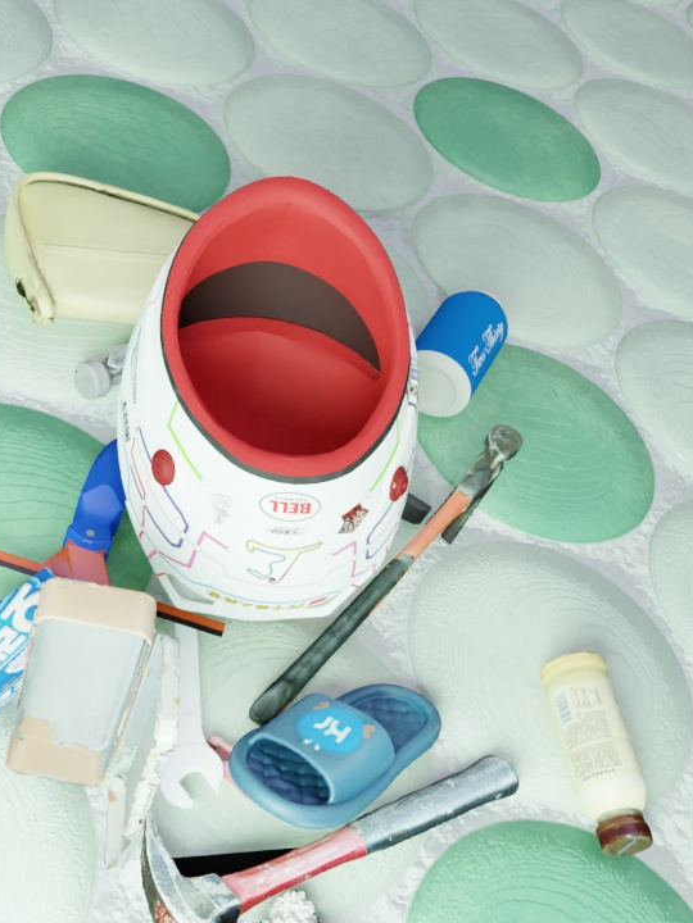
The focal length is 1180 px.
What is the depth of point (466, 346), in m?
1.181
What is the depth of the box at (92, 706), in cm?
76.2
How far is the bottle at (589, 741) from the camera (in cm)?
96.2
